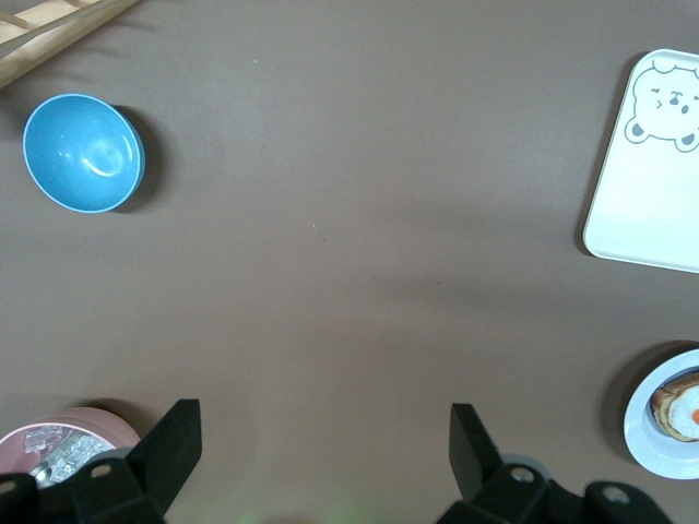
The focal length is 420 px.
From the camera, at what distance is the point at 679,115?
0.547m

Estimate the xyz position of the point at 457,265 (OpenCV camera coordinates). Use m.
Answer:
(0.145, -0.001, 0.590)

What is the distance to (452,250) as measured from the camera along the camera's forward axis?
0.585 meters

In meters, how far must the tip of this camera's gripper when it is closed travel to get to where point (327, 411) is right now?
0.500

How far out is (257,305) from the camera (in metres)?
0.596

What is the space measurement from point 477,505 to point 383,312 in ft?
1.687

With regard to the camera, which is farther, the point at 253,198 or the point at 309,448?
the point at 309,448

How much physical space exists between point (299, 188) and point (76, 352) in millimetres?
401

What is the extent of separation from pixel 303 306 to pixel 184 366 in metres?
0.198

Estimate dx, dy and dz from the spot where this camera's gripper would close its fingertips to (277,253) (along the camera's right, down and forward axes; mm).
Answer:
(-92, -80, 415)

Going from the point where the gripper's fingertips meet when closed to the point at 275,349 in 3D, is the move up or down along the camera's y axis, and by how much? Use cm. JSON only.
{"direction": "down", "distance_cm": 5.8}

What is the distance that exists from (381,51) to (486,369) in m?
0.463

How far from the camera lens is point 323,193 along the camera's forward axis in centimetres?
56.2

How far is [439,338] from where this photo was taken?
61.5 cm

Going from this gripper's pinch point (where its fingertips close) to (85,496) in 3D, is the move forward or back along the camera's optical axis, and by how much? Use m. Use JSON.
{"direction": "back", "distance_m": 0.067}

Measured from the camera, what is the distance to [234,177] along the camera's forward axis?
554mm

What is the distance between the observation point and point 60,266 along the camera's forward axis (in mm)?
576

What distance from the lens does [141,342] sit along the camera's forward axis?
60.5 cm

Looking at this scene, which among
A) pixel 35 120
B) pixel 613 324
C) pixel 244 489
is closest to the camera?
pixel 35 120

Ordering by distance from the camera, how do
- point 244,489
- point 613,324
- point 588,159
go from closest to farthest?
1. point 588,159
2. point 613,324
3. point 244,489

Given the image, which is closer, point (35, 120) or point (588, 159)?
point (35, 120)

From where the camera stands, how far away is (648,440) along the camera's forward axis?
634 millimetres

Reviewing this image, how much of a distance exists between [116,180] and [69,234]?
0.109 m

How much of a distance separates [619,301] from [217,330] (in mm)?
581

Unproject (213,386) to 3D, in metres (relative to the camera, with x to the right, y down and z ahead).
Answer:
(-0.206, 0.178, 0.624)

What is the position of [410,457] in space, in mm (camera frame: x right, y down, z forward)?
(90, 300, 662)

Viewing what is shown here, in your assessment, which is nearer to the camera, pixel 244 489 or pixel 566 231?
pixel 566 231
